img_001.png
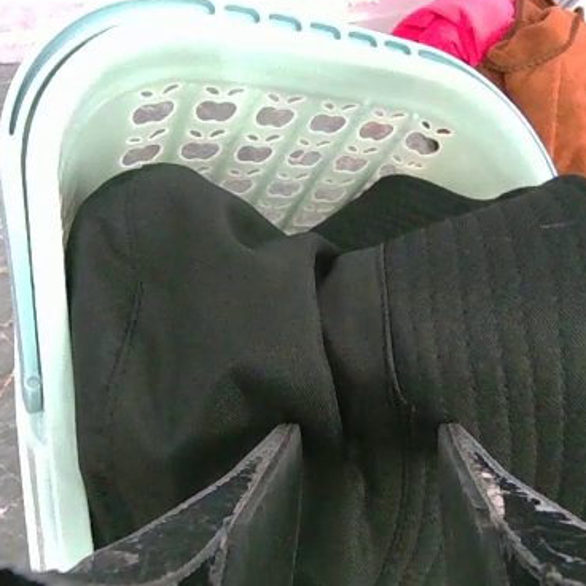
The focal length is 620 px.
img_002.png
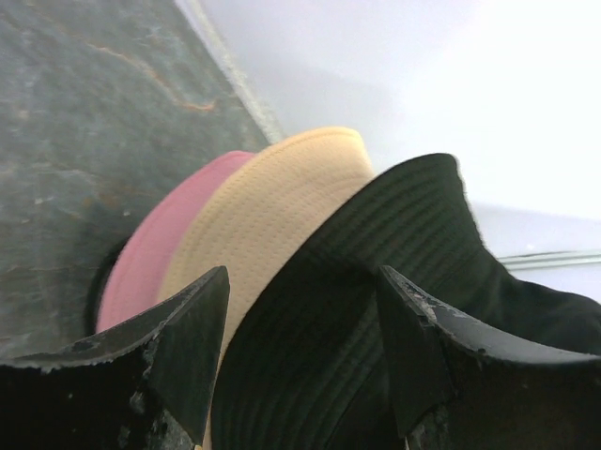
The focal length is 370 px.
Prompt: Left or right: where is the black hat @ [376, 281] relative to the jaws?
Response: right

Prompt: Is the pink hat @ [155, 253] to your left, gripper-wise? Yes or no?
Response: Yes.

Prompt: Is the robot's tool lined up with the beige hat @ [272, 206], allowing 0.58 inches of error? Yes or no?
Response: No.

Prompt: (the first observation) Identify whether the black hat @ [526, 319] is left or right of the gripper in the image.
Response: right

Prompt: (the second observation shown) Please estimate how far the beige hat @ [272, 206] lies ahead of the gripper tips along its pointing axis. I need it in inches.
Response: 2.4

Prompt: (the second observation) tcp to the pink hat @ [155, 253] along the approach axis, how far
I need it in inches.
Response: 1.8

